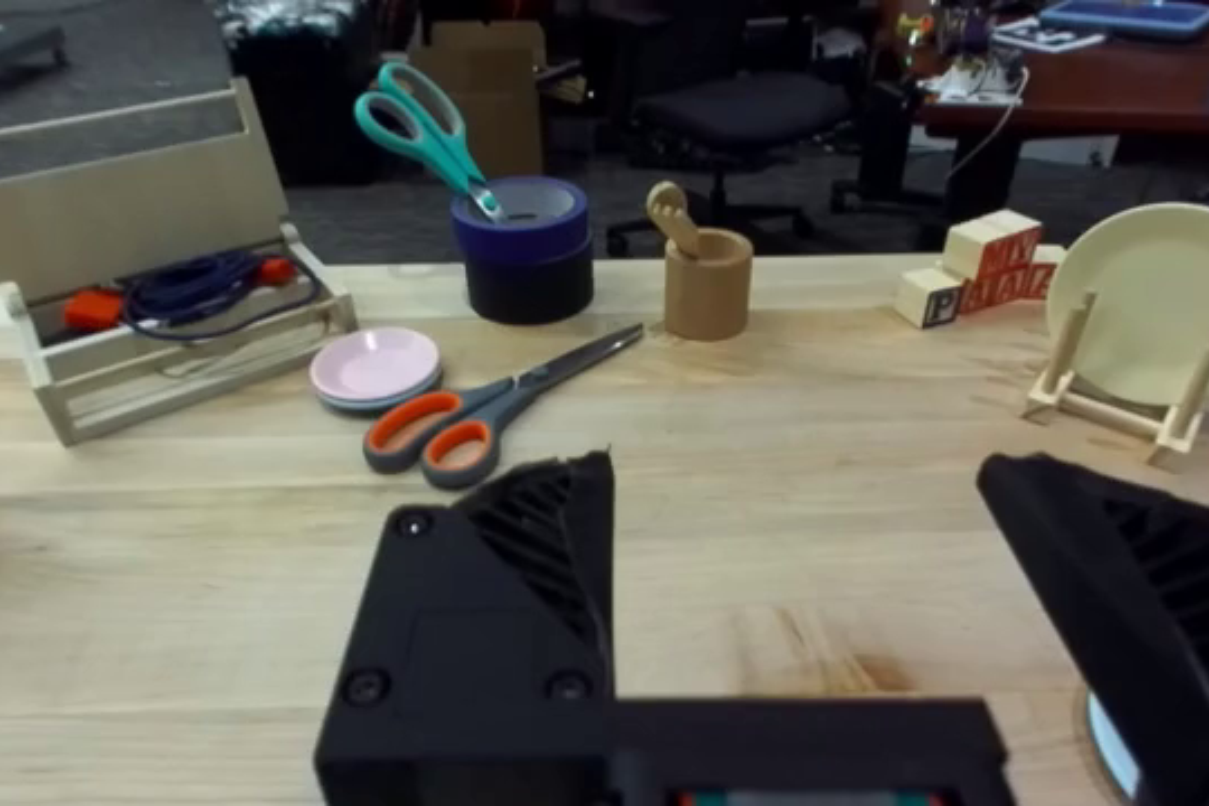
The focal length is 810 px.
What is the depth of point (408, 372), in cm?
51.5
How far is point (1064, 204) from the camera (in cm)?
292.6
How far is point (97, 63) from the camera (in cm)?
463.0
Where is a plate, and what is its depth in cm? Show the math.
Pixel: (1185, 269)
Endpoints: (1168, 204), (1168, 404)
Apparent size = 404 - 204 = 200 px
Real size ~ 11.4 cm
Depth = focal length * real size / apparent size = 810 * 11.4 / 200 = 46.2 cm
